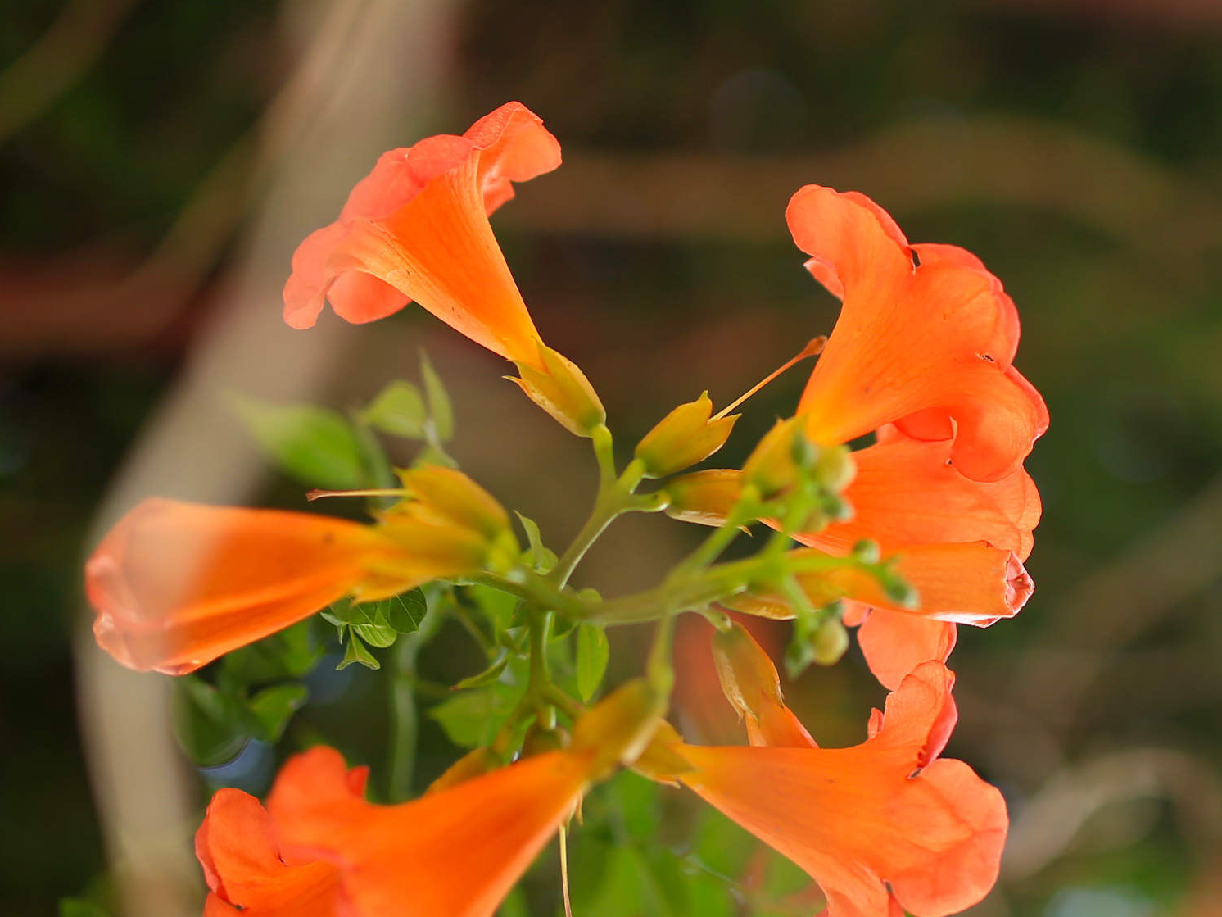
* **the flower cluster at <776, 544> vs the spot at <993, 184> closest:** The flower cluster at <776, 544>.
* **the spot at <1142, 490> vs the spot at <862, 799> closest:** The spot at <862, 799>.
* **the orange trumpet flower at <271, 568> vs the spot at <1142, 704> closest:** The orange trumpet flower at <271, 568>.
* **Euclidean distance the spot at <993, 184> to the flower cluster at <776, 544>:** 1.12 metres.
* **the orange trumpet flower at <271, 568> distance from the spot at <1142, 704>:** 1.24 metres.
